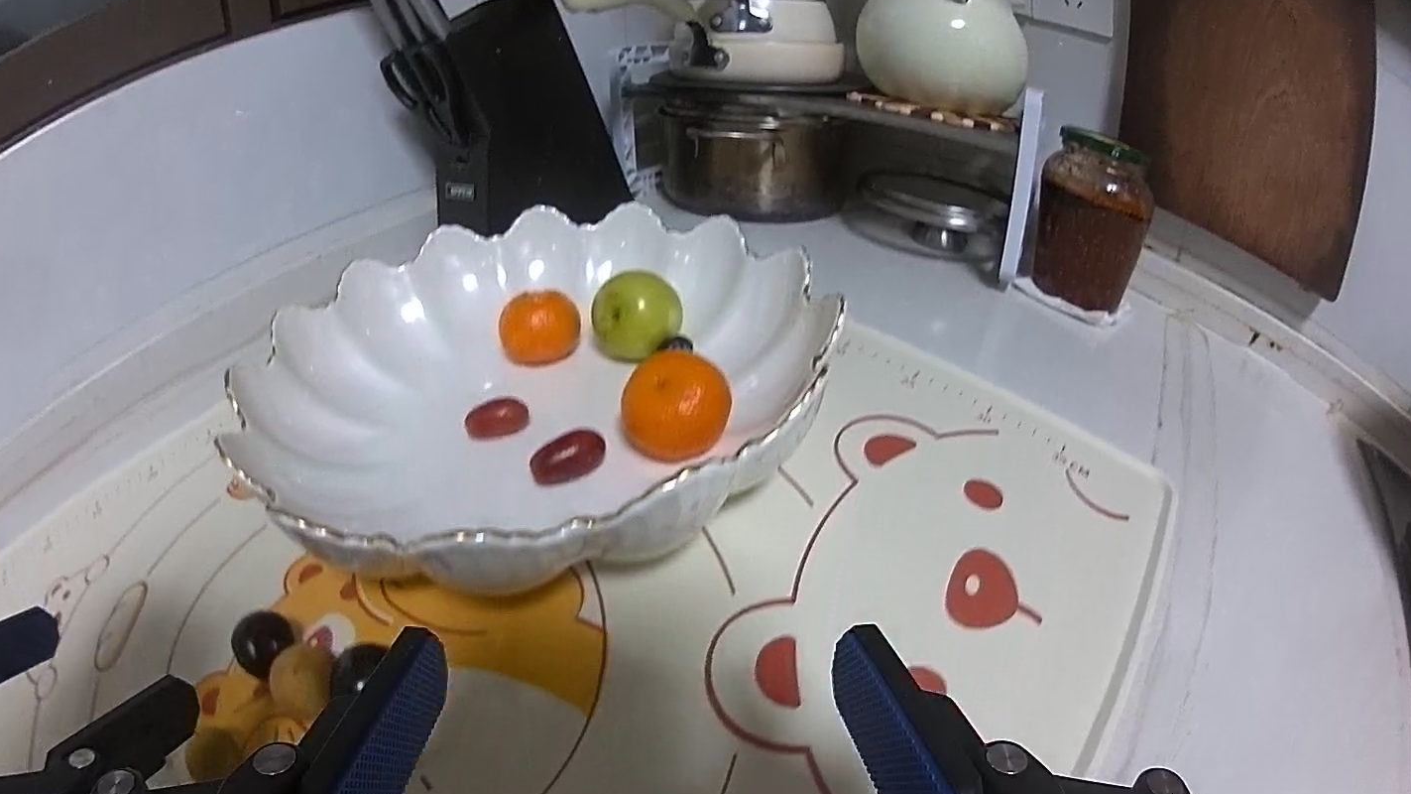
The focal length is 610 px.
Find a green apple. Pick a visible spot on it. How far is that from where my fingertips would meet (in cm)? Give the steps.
Where the fingertips would meet: pixel (643, 636), depth ~ 12.9 cm
Green apple: pixel (638, 311), depth ~ 30.9 cm
Forward = object depth - fingertip depth = 30.9 - 12.9 = 18.0 cm
Right of the fingertips ~ -0.1 cm
Down from the fingertips ~ -11.7 cm
Distance = sqrt(forward**2 + right**2 + down**2) = sqrt(18.0**2 + (-0.1)**2 + (-11.7)**2) = 21.5 cm
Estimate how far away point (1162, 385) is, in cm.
31.8
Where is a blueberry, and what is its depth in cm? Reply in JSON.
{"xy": [263, 633], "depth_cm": 19.1}
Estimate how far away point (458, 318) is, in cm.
35.8
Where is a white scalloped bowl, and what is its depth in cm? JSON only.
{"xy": [357, 454], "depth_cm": 28.1}
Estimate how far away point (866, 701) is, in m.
0.10
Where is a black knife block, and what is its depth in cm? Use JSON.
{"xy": [538, 140], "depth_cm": 43.4}
